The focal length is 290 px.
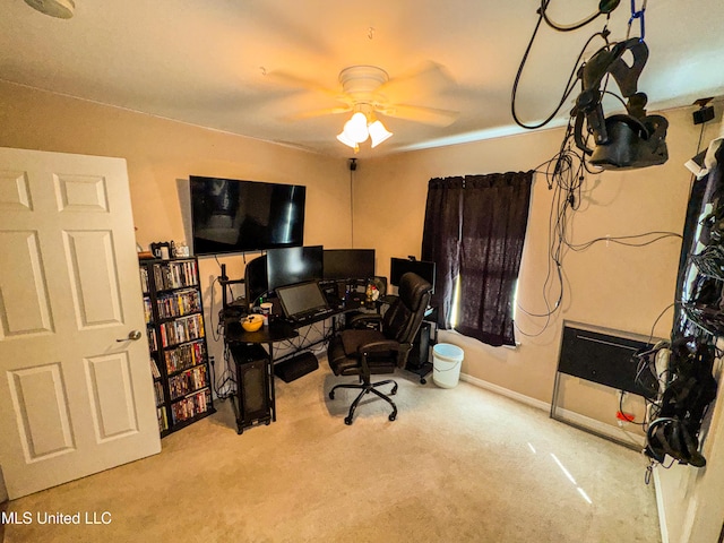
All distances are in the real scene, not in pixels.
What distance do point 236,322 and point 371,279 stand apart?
5.12 ft

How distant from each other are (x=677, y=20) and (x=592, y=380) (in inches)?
91.1

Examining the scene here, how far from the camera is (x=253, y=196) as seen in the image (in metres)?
2.74

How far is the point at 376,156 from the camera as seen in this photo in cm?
358

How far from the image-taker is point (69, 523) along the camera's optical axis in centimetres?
161

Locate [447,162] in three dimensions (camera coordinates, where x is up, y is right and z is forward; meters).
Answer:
(1.13, 0.88, 3.02)

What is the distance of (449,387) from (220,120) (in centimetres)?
319

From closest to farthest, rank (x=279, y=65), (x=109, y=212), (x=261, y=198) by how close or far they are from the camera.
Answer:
(x=279, y=65)
(x=109, y=212)
(x=261, y=198)

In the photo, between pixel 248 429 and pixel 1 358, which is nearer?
pixel 1 358

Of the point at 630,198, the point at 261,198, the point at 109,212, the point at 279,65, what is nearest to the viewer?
the point at 279,65

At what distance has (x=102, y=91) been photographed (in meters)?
1.80

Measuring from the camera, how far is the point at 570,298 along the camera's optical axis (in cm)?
245

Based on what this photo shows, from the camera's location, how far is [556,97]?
179cm

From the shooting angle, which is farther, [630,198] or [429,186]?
[429,186]

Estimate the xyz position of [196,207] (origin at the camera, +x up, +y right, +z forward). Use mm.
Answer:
(525, -1361, 2398)

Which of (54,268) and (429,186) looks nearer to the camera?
(54,268)

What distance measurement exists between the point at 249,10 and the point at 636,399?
338 cm

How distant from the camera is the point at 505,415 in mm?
2561

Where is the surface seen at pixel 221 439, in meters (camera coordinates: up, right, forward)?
(-1.28, -1.07, 2.23)

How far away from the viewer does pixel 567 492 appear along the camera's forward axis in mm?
1836

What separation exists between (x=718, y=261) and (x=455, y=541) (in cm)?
182

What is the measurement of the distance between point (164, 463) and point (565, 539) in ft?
8.16

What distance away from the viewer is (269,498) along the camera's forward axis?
5.78 feet
